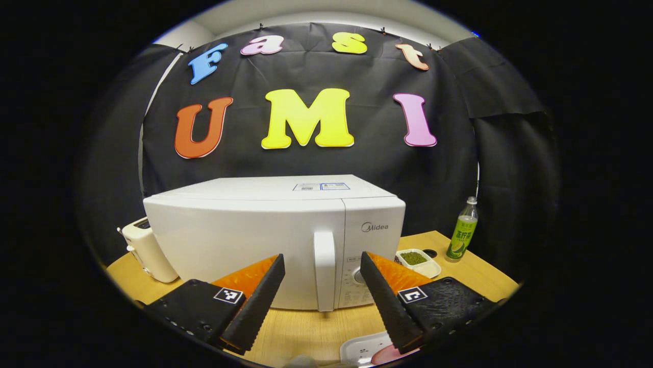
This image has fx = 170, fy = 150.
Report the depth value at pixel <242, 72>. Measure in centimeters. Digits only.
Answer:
48.8
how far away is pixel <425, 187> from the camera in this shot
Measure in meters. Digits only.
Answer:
0.596
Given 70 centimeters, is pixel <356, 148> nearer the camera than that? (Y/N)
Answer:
Y
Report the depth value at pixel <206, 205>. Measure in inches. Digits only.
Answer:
6.1
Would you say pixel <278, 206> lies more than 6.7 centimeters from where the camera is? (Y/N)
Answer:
Y
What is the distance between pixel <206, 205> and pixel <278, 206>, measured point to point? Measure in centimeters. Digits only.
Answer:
9.1
